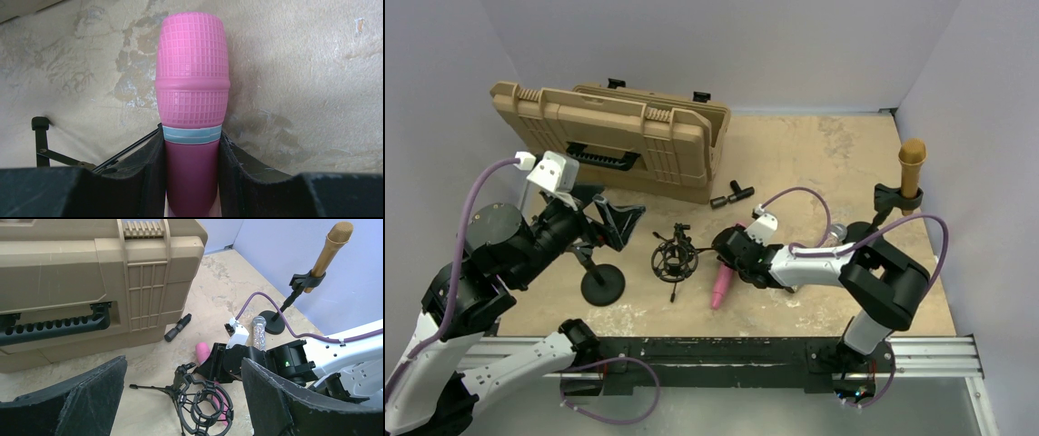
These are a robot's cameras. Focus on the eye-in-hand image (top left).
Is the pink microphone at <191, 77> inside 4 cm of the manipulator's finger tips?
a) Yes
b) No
b) No
